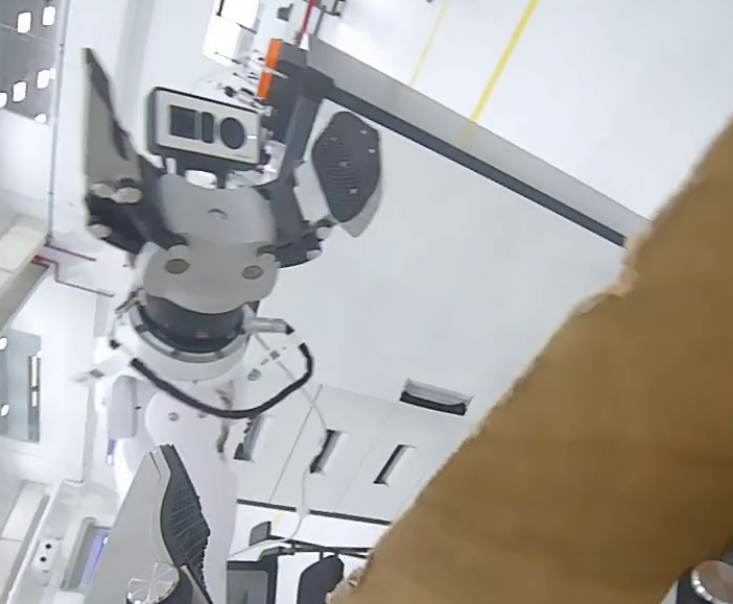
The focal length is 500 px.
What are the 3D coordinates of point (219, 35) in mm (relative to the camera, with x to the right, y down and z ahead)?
(-1247, -2228, 4830)

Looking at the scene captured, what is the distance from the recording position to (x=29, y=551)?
4895mm

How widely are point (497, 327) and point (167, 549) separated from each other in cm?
67.0

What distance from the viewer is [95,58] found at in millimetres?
213

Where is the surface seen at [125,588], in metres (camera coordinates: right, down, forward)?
(-0.044, 0.053, 0.090)

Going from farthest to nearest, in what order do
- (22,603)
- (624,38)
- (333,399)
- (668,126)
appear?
1. (22,603)
2. (624,38)
3. (668,126)
4. (333,399)

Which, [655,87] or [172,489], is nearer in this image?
[172,489]

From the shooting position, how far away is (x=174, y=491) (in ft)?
0.355

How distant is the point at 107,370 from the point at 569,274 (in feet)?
1.871

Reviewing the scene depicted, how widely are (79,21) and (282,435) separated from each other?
5.283 m

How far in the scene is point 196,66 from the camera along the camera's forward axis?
5.027 metres

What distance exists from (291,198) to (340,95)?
0.363 metres

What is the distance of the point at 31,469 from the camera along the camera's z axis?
5.507 m

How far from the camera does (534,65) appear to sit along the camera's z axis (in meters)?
2.156

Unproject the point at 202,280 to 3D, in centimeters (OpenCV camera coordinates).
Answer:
(-8.1, -0.8, 26.6)

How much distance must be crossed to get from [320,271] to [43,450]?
6.136 metres

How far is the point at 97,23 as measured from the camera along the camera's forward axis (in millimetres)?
4829

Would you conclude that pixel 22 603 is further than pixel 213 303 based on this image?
Yes

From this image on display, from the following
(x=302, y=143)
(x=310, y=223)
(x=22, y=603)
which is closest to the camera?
(x=310, y=223)

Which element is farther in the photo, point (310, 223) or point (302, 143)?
point (302, 143)

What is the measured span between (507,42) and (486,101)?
0.273m

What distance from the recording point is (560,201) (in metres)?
0.647

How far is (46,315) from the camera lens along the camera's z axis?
17.668 ft
